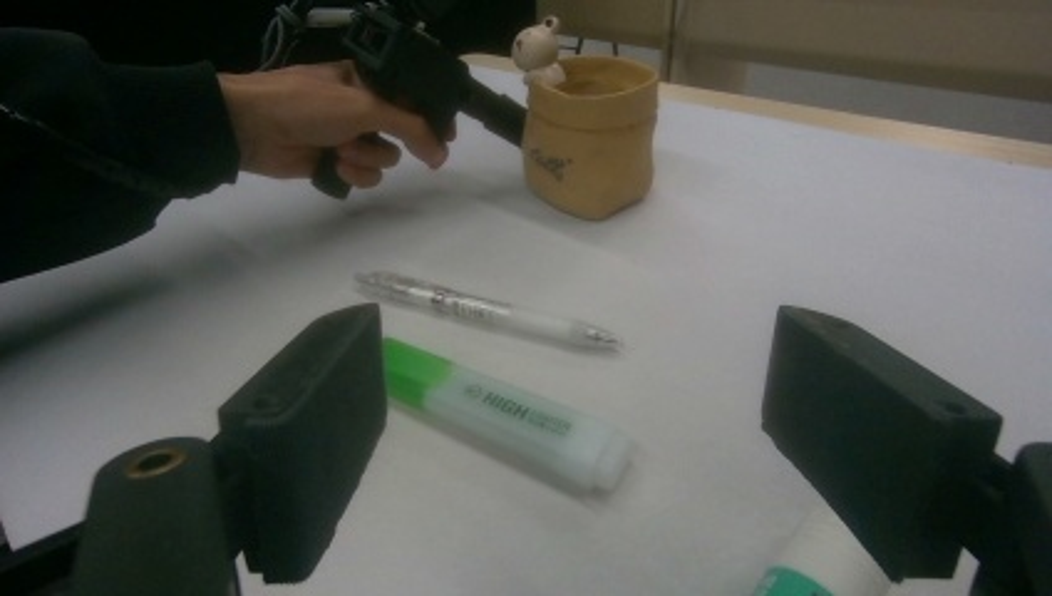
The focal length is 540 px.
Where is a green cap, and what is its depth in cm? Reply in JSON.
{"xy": [418, 371], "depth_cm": 22.3}
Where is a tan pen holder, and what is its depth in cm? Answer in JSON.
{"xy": [589, 115], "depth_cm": 28.7}
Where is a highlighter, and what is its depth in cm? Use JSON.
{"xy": [554, 438], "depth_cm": 19.4}
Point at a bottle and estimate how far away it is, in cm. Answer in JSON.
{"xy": [822, 564], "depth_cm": 14.1}
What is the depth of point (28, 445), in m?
0.227
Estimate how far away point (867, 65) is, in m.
1.420
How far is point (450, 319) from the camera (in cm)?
27.1
